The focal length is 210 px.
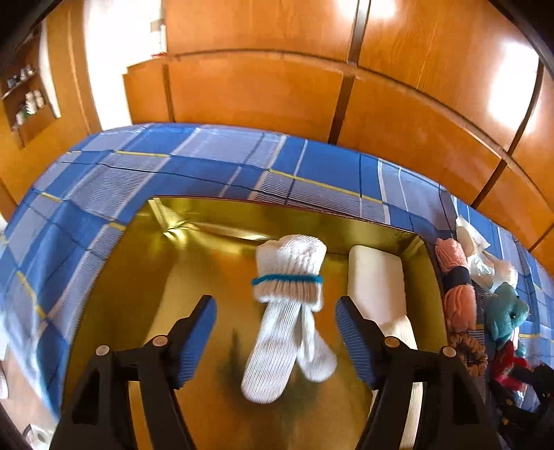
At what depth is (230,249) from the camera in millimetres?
206

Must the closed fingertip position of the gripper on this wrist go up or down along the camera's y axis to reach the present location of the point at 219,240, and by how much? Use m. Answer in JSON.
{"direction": "up", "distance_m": 0.036}

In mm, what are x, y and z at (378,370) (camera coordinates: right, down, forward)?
(37, 47, 61)

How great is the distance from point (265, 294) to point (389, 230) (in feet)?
0.412

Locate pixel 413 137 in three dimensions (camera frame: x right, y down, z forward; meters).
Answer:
(0.258, -0.195, 0.302)

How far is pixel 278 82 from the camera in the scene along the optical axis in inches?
12.12

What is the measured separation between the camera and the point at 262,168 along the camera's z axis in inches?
11.38

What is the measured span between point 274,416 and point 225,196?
23.7 centimetres

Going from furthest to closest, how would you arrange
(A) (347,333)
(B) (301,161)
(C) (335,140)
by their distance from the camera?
(C) (335,140)
(B) (301,161)
(A) (347,333)

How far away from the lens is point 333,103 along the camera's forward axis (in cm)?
31.2

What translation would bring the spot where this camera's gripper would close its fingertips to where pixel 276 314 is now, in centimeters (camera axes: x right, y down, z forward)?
(0.1, 1.2, 0.1)

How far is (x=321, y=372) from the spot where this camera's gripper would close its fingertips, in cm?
7.1

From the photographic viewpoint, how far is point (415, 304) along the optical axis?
160 millimetres

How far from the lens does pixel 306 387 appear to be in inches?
5.37

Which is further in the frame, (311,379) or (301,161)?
(301,161)

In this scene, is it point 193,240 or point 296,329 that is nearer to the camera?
point 296,329

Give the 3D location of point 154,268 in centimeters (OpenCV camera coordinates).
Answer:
(-12.0, 2.6, 18.7)

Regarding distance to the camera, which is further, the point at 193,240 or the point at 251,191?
the point at 251,191

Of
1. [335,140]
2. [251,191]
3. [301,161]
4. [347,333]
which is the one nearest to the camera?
[347,333]

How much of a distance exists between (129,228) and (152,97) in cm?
45.0

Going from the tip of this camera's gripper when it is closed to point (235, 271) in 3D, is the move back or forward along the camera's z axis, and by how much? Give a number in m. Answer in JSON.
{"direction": "forward", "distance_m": 0.063}

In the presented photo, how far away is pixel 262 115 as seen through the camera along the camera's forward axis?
37.1cm

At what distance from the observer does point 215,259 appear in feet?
0.652

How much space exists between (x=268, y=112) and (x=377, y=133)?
213 millimetres

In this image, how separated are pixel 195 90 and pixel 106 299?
0.433 metres

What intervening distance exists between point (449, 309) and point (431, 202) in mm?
206

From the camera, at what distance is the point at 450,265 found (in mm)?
191
